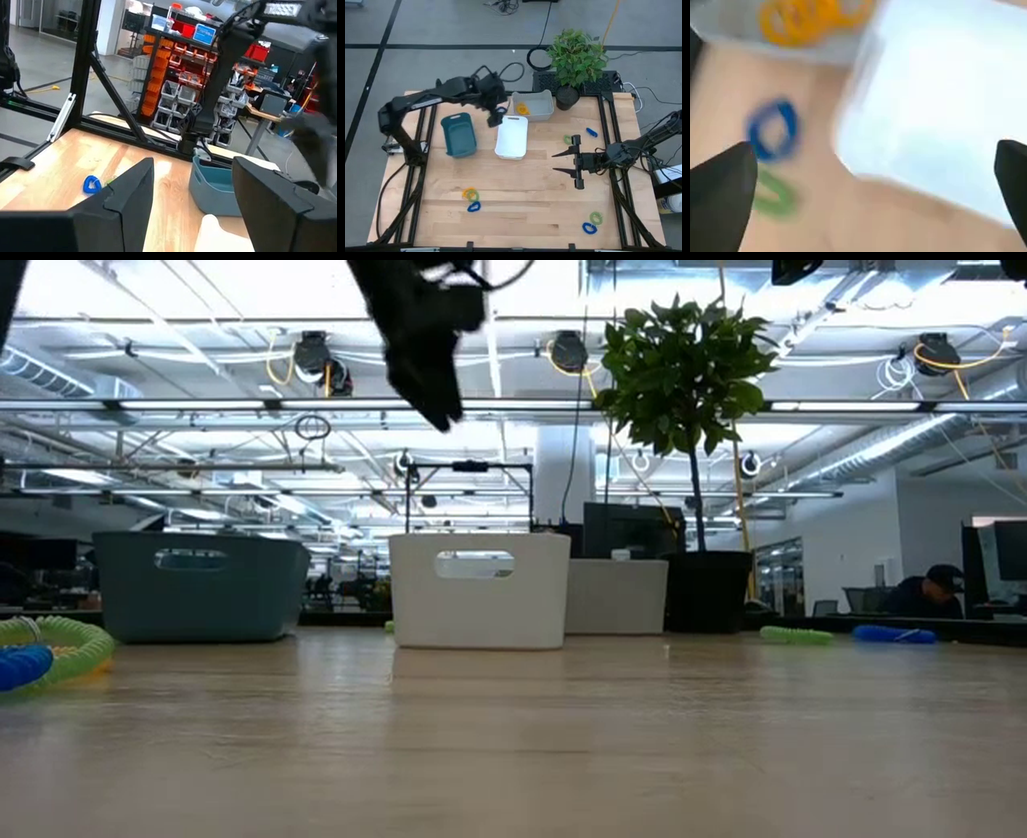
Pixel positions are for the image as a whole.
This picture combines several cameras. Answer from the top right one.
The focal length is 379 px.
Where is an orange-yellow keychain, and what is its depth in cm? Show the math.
Location: (814, 8)
Edge pixels: (758, 24), (872, 3)
Size in pixels = √((872 - 758)² + (24 - 3)²) = 116 px
Real size ≈ 10.4 cm
Distance from the camera = focal length · real size / size in pixels = 379 · 10.4 / 116 = 34.0 cm
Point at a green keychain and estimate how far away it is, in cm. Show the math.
Location: (771, 195)
Edge pixels: (772, 216), (779, 178)
Size in pixels = √((779 - 772)² + (216 - 178)²) = 39 px
Real size ≈ 3.1 cm
Distance from the camera = focal length · real size / size in pixels = 379 · 3.1 / 39 = 30.1 cm
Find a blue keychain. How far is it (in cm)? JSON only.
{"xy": [773, 130], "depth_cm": 32.7}
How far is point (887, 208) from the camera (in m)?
0.303
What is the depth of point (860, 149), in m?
0.259
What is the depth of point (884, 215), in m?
0.302
